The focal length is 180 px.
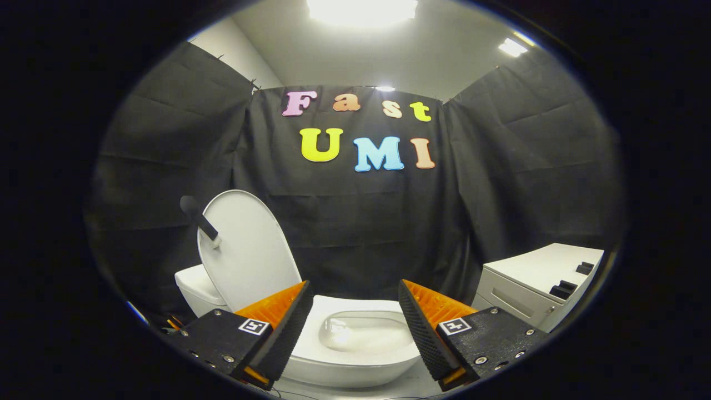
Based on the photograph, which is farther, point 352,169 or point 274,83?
point 274,83

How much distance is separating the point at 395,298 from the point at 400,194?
836 mm

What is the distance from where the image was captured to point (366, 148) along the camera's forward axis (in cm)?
123.3

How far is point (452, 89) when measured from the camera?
181.3 cm

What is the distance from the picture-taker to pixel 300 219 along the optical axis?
1.087 meters

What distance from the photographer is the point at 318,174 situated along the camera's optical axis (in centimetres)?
115.7

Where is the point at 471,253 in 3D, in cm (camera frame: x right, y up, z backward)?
(72.0, -33.9, -98.9)

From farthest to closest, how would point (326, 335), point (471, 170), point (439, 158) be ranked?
point (439, 158)
point (471, 170)
point (326, 335)

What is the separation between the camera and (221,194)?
0.296 metres

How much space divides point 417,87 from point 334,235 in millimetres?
2570

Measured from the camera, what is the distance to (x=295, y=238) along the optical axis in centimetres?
106.4

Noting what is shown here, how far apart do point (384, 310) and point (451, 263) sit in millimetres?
819

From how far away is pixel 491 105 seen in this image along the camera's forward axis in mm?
828

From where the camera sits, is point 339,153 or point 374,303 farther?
point 339,153

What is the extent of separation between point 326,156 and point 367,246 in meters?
0.741

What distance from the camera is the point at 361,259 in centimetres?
111.1

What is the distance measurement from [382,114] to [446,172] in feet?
2.399

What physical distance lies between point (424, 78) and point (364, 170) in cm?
204.9

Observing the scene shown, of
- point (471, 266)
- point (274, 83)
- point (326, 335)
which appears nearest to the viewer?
point (326, 335)

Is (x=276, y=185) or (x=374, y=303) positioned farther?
(x=276, y=185)

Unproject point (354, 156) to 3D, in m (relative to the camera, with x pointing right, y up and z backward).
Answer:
(-0.046, 0.406, -1.216)

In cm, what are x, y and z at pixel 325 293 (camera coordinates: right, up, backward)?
(-23.5, -65.2, -106.3)

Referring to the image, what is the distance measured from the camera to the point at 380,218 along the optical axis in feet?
3.799
